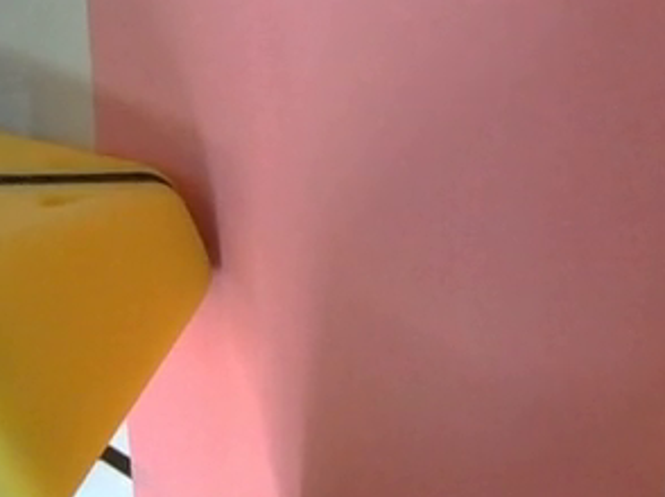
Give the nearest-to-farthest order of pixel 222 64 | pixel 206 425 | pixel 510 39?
1. pixel 510 39
2. pixel 222 64
3. pixel 206 425

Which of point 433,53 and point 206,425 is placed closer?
point 433,53

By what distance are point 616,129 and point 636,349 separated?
21 millimetres

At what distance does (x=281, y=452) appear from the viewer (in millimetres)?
114

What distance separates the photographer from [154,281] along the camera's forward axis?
109 mm

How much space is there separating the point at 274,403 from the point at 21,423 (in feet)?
0.098

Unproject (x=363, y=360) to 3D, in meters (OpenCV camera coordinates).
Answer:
(0.004, 0.012, 0.098)

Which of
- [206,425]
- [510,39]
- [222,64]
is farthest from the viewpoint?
[206,425]

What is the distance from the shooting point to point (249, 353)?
4.52 inches

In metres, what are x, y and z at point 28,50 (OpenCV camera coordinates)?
(-0.043, -0.028, 0.134)

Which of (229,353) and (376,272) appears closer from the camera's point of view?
(376,272)

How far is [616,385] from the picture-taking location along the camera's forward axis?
3.27 inches

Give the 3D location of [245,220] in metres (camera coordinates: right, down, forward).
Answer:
(-0.010, -0.003, 0.109)

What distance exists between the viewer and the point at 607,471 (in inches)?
3.40

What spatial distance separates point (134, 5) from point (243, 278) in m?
0.036

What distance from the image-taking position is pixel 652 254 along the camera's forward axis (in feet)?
0.255

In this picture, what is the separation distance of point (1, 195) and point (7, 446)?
29mm

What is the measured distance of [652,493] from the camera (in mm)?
87

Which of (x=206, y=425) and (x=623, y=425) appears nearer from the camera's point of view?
(x=623, y=425)

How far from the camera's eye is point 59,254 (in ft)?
0.322

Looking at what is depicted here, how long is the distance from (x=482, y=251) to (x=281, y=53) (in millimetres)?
31

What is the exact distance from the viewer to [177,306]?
11.1 cm

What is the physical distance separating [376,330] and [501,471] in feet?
0.064
